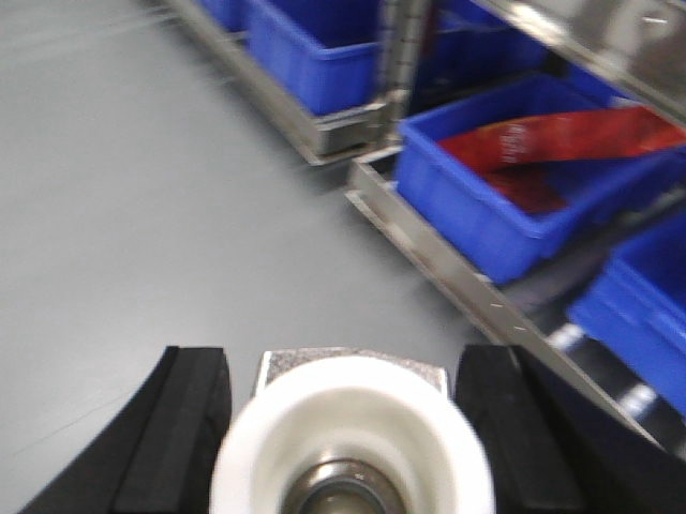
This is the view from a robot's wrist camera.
camera-to-point at column 17, row 435 distance (centimetres) = 106.4
depth to the point at column 342, row 462 (centimetres) = 11.3
estimated 3D distance, the point at column 537, row 186 to the point at column 342, row 462 (centimetres) = 126.6
camera-to-point at column 546, row 273 distance (centimetres) = 113.4
distance from the point at column 546, row 273 to the point at column 17, row 435 (centimetres) = 112.8
